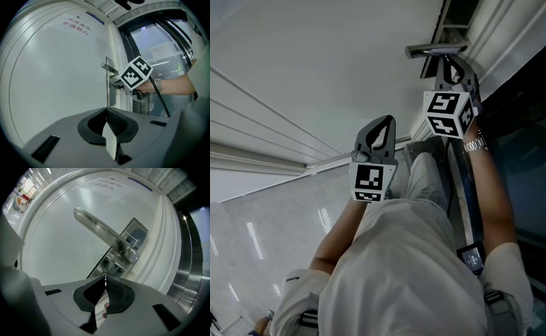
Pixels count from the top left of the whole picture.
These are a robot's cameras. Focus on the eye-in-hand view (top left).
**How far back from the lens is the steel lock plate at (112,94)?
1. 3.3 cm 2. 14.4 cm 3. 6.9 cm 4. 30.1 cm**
4

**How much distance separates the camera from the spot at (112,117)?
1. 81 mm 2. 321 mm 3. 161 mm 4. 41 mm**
1

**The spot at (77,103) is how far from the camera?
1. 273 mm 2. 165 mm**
2

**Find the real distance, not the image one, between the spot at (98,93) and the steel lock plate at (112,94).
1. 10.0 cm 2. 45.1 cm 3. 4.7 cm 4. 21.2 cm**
1

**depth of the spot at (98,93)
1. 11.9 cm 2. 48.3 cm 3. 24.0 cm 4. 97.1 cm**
3

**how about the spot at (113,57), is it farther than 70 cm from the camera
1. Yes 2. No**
2

